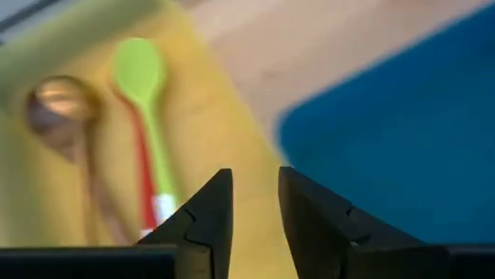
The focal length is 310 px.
(1) Reading the picture like a line of English text, which of the wooden spoon located at 61,116 or the green spoon located at 143,93 would you reach first?
Solution: the wooden spoon
(2) If a robot used the wooden spoon located at 61,116's position as its estimate of where the green spoon located at 143,93 is, which way would that estimate be off in the image, left or right?
Solution: left
(3) To set a cup down as far from the red handle located at 146,183 as possible, which side of the image should it go on, right or left?
Solution: right
